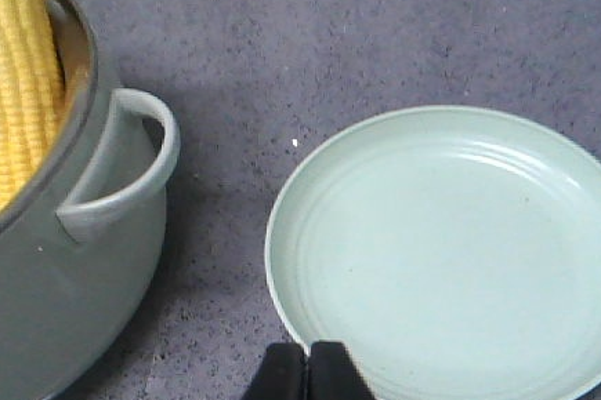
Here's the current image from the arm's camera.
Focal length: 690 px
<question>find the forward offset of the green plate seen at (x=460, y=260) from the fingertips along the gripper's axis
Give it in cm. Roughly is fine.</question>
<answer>Approx. 24cm</answer>
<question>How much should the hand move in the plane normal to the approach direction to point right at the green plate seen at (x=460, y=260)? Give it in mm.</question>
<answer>86mm right; 83mm down</answer>
